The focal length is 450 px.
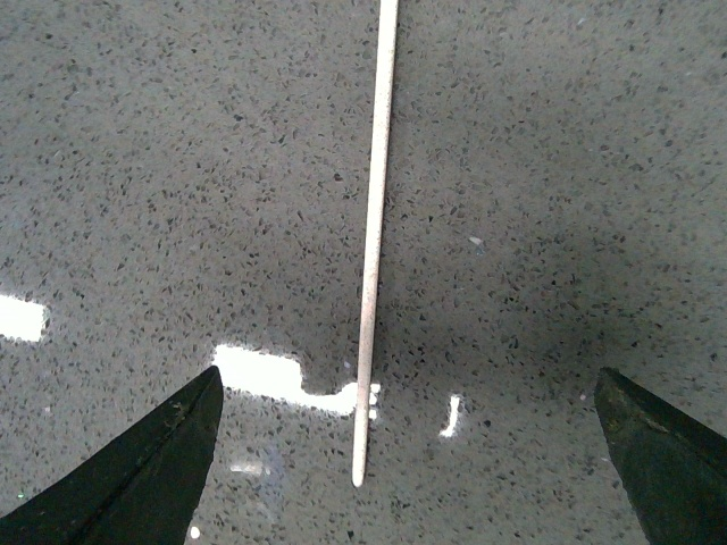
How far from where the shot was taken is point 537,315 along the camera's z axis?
0.576ft

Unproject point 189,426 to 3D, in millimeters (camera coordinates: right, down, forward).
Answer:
(-31, 27, 80)

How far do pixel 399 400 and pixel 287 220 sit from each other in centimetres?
8.5

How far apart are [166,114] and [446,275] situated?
13.5 centimetres

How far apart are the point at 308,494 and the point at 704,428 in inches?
5.85

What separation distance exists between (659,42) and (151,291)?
0.224 m

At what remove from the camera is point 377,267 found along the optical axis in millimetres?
180

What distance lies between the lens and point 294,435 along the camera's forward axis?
0.186 metres

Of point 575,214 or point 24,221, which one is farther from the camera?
point 24,221

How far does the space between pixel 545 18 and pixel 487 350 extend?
0.131 metres

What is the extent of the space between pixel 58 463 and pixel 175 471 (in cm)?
16.2

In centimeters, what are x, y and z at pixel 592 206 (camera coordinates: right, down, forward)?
(8.8, -2.8, 17.3)

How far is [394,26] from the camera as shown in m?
0.176

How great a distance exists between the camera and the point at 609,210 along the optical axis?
17.2cm

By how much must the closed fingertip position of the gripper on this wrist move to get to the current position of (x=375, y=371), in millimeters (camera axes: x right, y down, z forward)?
(-3, 15, 82)

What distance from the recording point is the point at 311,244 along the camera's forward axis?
18.4 cm

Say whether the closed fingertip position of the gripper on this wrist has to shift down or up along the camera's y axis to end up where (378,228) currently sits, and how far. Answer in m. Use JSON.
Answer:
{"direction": "up", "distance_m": 0.042}

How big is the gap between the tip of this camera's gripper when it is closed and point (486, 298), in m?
0.088

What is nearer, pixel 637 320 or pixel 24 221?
pixel 637 320

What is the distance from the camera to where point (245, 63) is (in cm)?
18.6

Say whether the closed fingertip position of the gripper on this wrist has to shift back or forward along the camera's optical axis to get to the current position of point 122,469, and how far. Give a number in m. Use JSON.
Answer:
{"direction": "back", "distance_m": 0.034}

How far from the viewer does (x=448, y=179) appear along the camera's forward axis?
179 millimetres

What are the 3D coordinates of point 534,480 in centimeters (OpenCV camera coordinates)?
(6.7, 8.0, 17.6)

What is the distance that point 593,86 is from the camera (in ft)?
0.566
